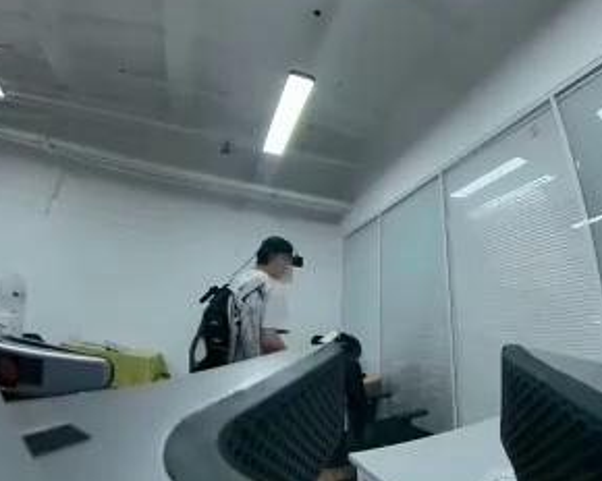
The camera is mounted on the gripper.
Find the depth of the point at (416, 235). A rough figure will do. Answer in a sentence. Answer: The point at (416, 235) has a depth from the camera of 257 centimeters.
Need the camera-distance difference: the point at (488, 152) minus the table at (416, 475). A rough figure will do. Answer in a sentence. Answer: Behind the table at (416, 475), at a greater camera distance, sits the point at (488, 152), by 97 centimeters.
So how far away from us is the point at (480, 7) in this picture? A rough figure will do. Answer in a sentence. Answer: The distance between the lens and the point at (480, 7) is 185 centimeters.
Distance of the point at (179, 181) from the lens? A rough figure will do. Answer in a sentence. Answer: The z-distance from the camera to the point at (179, 181) is 400 centimeters.
i need the depth for the point at (279, 34)
A rough figure will do. Answer in a sentence. Answer: The distance between the lens and the point at (279, 34) is 277 centimeters.
I'd like the distance from the camera to the point at (391, 11). A rough figure will do. Answer in a sentence. Answer: Seen from the camera, the point at (391, 11) lies at a depth of 219 centimeters.
Quick check: how far is the table at (416, 475) from the point at (416, 235)? A rough figure will do. Answer in a sentence. Answer: The direct distance between the table at (416, 475) and the point at (416, 235) works out to 204 centimeters.
